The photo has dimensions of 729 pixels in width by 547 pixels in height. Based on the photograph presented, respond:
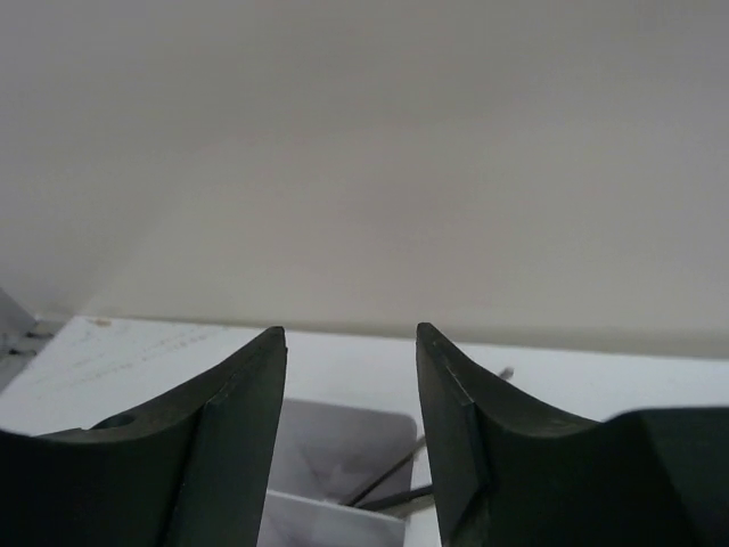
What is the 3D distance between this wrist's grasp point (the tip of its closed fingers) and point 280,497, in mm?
137

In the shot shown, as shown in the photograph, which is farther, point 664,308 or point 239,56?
point 664,308

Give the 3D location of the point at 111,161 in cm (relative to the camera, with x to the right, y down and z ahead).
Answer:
(-22.4, -10.1, 39.0)

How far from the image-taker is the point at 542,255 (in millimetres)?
355

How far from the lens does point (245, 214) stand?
1.307 feet

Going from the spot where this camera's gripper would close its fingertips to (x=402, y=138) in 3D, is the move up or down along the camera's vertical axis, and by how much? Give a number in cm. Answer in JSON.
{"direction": "up", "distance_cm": 11.5}

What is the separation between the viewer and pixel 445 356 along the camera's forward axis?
4.36 inches

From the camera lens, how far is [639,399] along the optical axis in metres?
0.357

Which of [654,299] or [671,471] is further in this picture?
[654,299]

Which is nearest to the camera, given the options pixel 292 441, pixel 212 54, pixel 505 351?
pixel 292 441

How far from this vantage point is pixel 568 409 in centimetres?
36.3

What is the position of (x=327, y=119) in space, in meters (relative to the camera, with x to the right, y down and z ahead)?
(-0.027, -0.111, 0.315)

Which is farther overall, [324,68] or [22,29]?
[22,29]

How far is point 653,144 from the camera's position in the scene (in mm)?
275

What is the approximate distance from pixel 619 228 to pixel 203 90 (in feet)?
1.035

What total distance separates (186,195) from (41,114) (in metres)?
0.131

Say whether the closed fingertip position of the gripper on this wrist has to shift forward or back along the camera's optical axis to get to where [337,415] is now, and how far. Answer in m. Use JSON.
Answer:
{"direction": "forward", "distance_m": 0.109}

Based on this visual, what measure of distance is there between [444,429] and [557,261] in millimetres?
297

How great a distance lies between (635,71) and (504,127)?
0.076 meters

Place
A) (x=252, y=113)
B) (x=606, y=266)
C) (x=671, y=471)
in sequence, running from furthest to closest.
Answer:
(x=606, y=266)
(x=252, y=113)
(x=671, y=471)

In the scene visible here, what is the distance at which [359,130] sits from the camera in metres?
0.316

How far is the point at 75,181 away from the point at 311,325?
0.873ft

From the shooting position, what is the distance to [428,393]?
11.9 cm

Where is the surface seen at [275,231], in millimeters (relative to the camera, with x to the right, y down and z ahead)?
(-82, -40, 405)

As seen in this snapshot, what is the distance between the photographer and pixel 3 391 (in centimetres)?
51.7

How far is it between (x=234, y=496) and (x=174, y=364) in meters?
0.444

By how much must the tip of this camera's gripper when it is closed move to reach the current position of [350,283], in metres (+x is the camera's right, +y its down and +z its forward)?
(-0.010, -0.013, 0.279)
